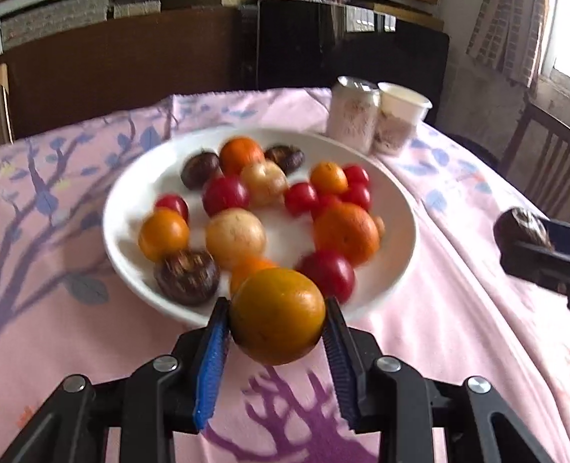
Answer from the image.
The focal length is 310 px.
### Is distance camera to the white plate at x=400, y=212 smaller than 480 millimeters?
Yep.

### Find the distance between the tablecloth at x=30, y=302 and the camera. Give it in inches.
It's 6.8 inches away.

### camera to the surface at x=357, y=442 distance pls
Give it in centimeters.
14.2 centimeters, roughly.

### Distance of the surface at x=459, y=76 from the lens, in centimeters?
Maybe 123.4 centimeters.

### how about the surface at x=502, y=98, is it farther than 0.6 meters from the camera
Yep.

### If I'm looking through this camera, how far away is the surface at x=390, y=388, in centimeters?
About 6.8 centimeters from the camera.

